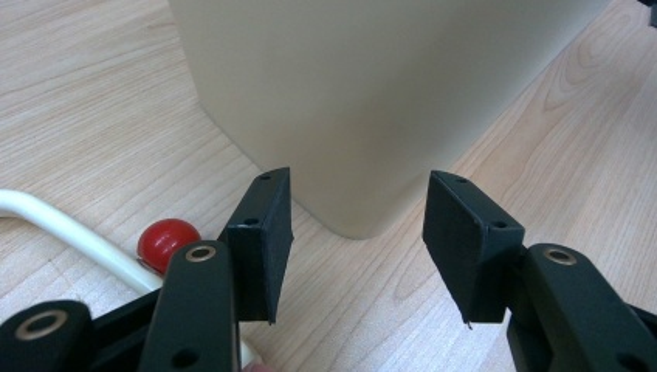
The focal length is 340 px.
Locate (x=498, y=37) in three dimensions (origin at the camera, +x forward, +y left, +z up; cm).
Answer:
(6.9, -3.5, 3.1)

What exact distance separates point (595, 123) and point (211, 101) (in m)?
0.267

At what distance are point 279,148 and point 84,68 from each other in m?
0.142

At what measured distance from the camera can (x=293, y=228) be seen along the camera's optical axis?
168 mm

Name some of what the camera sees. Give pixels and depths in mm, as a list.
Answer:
- small red ball [166, 241]: 134 mm

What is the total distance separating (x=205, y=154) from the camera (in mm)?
181

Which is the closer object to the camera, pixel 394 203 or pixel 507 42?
pixel 507 42

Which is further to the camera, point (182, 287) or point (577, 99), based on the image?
point (577, 99)

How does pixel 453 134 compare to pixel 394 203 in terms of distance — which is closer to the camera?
pixel 453 134

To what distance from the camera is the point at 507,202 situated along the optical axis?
198mm

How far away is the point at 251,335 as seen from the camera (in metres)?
0.142

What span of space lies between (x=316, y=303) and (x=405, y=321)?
42 millimetres

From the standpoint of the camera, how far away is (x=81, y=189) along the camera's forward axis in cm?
16.1

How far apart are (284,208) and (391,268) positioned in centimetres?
9.1

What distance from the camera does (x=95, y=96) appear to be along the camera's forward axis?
0.187 meters

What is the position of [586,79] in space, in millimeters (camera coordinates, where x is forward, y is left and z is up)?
(270, -209, 86)

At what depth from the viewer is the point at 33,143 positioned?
168mm

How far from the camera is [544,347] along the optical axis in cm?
6.5
